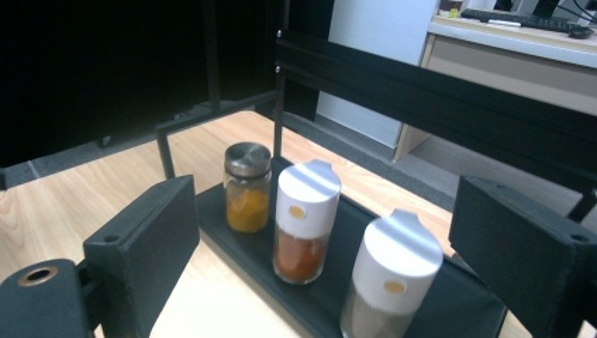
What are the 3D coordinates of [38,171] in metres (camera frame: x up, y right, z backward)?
(-0.010, -1.342, -1.572)

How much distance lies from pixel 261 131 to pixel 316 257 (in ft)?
1.46

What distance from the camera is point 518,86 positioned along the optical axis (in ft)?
4.16

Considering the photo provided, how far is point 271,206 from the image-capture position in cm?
49.5

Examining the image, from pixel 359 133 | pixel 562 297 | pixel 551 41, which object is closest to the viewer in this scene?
pixel 562 297

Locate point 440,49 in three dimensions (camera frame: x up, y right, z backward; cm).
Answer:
(56.6, 67.2, -144.6)

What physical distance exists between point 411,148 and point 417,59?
0.69m

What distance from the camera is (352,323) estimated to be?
290 mm

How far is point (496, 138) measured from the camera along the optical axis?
28.0 cm

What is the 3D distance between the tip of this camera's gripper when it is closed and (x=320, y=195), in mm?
187

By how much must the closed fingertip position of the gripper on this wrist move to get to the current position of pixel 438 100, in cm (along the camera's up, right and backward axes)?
(7.4, 12.9, -18.9)

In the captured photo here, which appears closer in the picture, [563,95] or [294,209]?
[294,209]

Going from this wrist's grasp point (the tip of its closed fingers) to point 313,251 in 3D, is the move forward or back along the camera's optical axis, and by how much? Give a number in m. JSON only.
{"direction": "forward", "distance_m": 0.225}

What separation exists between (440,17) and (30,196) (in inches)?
62.98

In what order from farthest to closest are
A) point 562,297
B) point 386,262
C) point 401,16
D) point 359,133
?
point 359,133 > point 401,16 > point 386,262 > point 562,297

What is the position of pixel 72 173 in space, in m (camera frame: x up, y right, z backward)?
(-0.008, -0.402, -0.541)

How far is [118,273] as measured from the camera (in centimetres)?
6.1

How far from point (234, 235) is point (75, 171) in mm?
345

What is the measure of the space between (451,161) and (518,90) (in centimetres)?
78.5

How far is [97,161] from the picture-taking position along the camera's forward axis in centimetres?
57.7

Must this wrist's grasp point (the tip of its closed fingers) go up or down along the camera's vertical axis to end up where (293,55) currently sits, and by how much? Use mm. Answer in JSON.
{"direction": "up", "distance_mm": 154}

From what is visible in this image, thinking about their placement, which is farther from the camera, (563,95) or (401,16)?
(401,16)

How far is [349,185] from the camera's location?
564 millimetres

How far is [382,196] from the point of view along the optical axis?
54.1 cm

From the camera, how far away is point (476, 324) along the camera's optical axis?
1.138ft

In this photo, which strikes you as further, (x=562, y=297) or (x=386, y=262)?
(x=386, y=262)

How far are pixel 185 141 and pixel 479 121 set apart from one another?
22.42 inches
